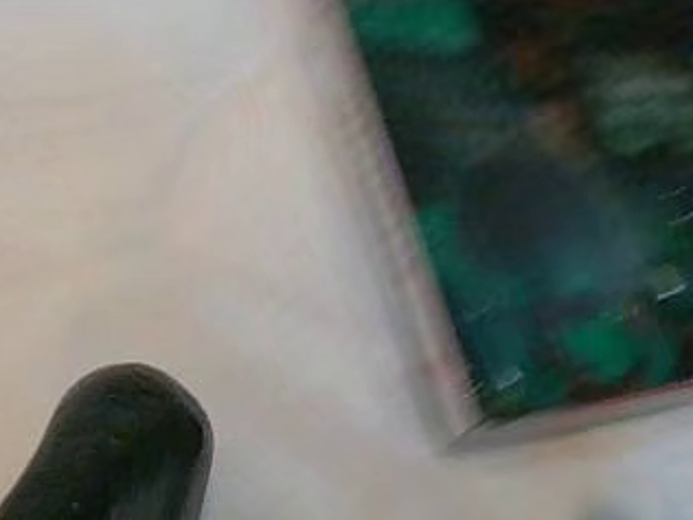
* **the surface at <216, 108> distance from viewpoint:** 15.3 cm
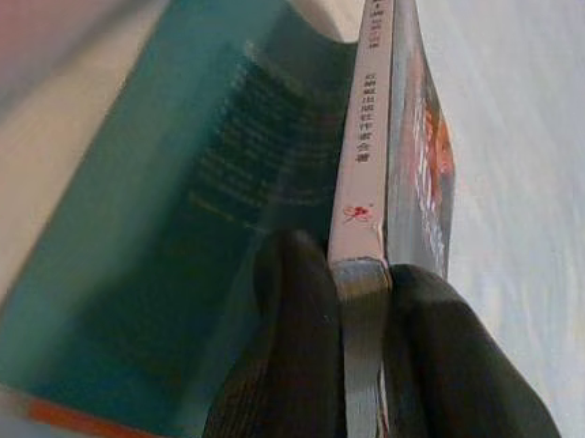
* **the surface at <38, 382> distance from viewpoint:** 12.2 cm
